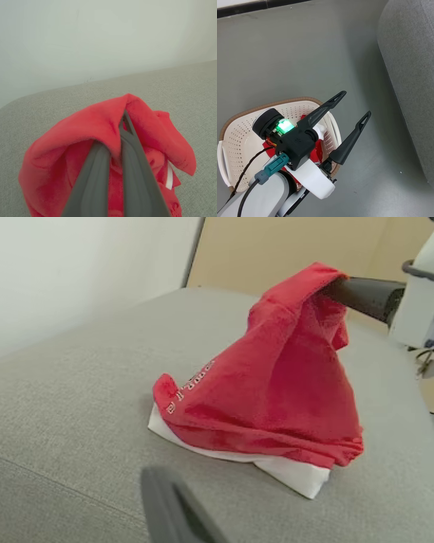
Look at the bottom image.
Q: Quick one: depth of the sofa at [59, 463]?
A: The sofa at [59, 463] sits about 422 mm away.
Q: Any idea how far the sofa at [59, 463] is from the surface at [379, 232]?
A: Approximately 1603 mm.
Q: Measured from the camera, is the surface at [255, 383] farther than the surface at [277, 247]?
A: No
Q: What distance is the surface at [379, 232] from the camera at?
A: Around 1820 mm.
